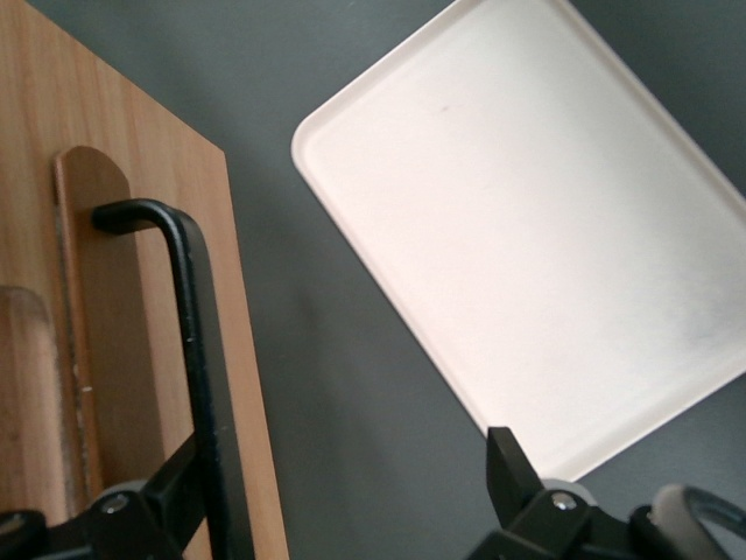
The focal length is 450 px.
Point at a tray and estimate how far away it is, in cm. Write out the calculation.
Location: (542, 224)
Opposite edges: (414, 35), (680, 411)
Size in pixels = √((680 − 414)² + (411 − 35)²) = 461 px
Physical size ≈ 38.2 cm
Depth = focal length × physical size / size in pixels = 450 × 38.2 / 461 = 37.3 cm
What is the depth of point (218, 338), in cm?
13.9
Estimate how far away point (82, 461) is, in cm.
12.7
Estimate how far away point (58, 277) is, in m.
0.139
